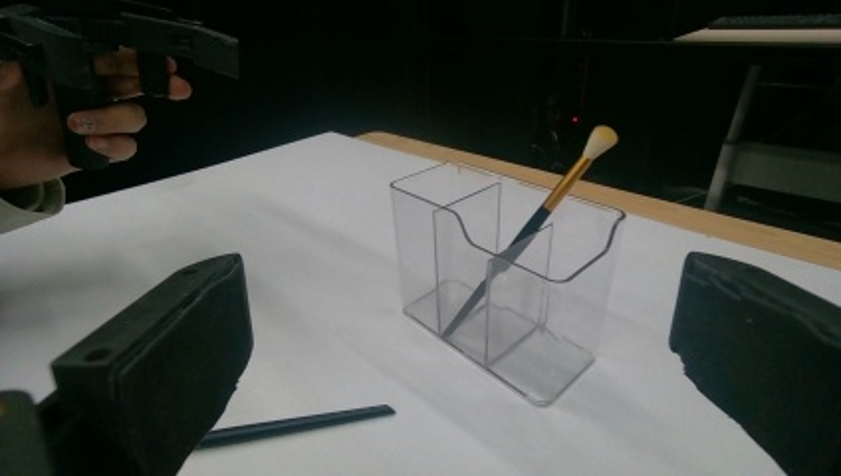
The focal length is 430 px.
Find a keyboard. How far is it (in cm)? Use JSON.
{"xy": [742, 24], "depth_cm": 117.0}
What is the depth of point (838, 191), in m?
1.328
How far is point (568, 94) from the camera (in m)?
2.018
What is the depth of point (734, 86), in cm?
164.1
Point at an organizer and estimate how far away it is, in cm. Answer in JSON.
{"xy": [526, 334], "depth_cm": 22.4}
